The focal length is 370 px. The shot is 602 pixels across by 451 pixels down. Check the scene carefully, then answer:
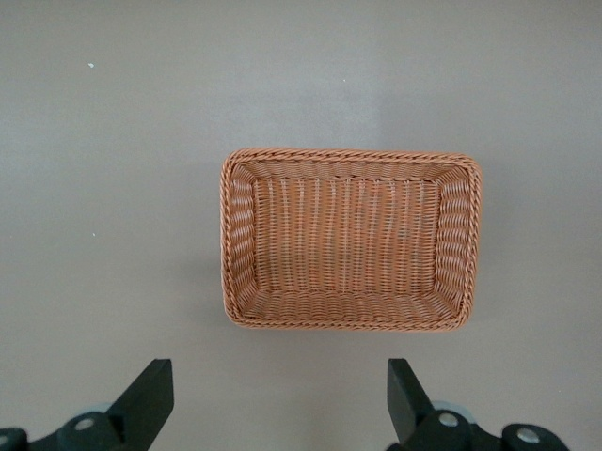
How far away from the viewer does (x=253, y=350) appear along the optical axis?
0.570 m

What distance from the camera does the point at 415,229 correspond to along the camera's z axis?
54.1cm

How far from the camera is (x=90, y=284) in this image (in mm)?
556

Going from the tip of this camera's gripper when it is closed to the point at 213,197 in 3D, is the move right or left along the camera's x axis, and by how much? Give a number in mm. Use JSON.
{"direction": "left", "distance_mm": 123}

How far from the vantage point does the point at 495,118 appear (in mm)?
519

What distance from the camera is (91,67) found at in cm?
51.1

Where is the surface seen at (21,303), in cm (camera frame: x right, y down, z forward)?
(-43.9, 11.6, 56.1)

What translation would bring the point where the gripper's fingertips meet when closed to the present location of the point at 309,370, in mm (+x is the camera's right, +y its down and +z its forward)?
(20, 161, 410)

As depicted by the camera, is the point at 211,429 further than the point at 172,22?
Yes

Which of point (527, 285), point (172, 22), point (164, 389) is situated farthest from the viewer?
point (527, 285)

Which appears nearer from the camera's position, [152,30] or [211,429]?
[152,30]

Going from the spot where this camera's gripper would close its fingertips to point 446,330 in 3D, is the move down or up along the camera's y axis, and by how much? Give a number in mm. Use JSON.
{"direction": "down", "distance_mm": 76}

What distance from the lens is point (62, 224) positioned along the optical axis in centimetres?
54.3

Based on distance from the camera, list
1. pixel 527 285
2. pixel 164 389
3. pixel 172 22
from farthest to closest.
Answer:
pixel 527 285
pixel 172 22
pixel 164 389

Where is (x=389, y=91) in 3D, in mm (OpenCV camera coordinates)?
(122, -196, 515)

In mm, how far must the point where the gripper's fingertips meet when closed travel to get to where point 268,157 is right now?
338

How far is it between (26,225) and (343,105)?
19.85 inches

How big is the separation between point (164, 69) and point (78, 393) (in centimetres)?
52.2

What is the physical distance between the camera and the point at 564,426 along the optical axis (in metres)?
0.587

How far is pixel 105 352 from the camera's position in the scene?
571 millimetres

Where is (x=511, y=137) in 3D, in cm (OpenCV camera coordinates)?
(30.0, -13.3, 52.3)

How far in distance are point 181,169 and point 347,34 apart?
0.997 feet

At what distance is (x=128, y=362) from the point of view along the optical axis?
57.3 centimetres

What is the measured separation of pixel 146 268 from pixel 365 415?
16.44 inches

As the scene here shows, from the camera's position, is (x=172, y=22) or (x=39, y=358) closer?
(x=172, y=22)

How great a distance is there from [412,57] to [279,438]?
2.030ft

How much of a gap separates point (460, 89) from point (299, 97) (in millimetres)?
229
